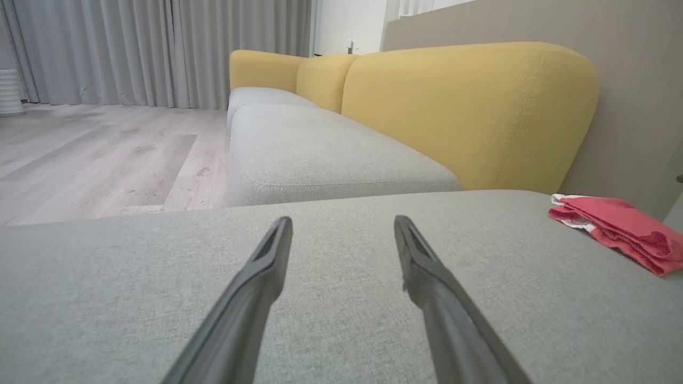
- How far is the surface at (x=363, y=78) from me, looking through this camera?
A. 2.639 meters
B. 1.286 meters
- B. 1.286 meters
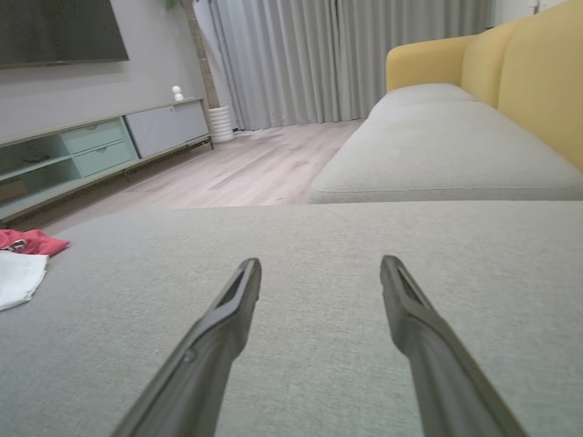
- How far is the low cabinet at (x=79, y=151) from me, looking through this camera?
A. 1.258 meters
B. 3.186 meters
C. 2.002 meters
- C. 2.002 meters
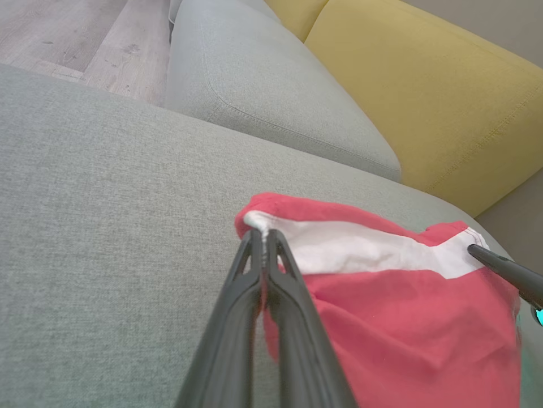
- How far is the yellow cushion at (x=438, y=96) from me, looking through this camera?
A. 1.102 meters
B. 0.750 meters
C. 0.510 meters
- B. 0.750 meters
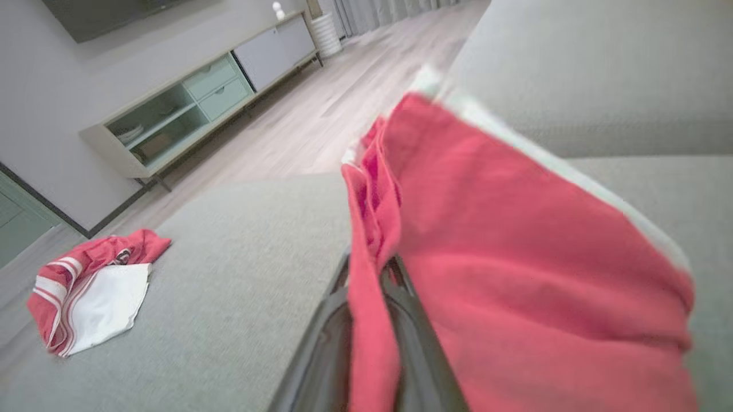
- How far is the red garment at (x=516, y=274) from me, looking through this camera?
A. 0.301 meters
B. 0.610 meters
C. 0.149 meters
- C. 0.149 meters
